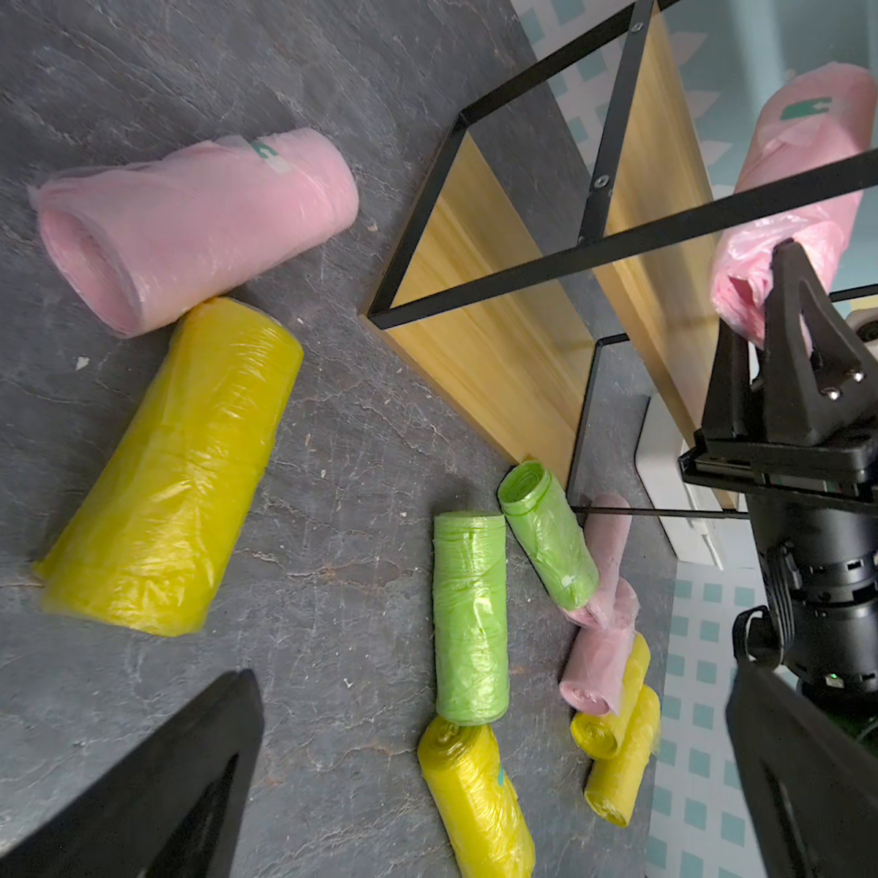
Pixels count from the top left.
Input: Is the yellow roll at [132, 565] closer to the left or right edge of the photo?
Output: Left
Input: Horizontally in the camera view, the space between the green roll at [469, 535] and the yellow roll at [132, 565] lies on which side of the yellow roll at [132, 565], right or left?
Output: Right
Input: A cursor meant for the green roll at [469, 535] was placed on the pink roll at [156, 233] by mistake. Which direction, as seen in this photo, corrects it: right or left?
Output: Right
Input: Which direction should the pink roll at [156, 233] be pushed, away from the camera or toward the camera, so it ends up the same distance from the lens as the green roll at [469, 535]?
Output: Away from the camera
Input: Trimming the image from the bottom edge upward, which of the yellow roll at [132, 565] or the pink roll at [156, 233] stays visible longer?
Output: The pink roll
